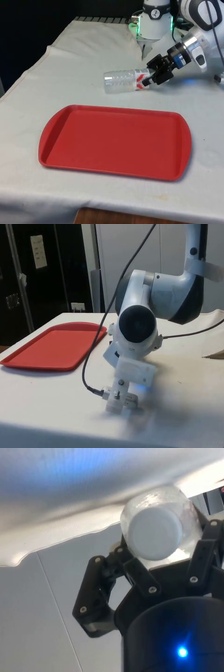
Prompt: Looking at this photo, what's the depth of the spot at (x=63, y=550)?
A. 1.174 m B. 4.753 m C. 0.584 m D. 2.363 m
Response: A. 1.174 m

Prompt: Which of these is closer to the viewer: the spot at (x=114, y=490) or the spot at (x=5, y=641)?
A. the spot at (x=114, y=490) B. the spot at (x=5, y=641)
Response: A. the spot at (x=114, y=490)

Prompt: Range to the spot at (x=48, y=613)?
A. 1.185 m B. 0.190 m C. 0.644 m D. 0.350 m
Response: A. 1.185 m

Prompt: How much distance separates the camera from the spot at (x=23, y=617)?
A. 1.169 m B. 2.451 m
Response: A. 1.169 m

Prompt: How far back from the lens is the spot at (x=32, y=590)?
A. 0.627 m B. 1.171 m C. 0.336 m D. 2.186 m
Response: B. 1.171 m

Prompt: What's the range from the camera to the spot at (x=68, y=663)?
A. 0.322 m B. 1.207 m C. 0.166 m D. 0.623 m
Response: B. 1.207 m

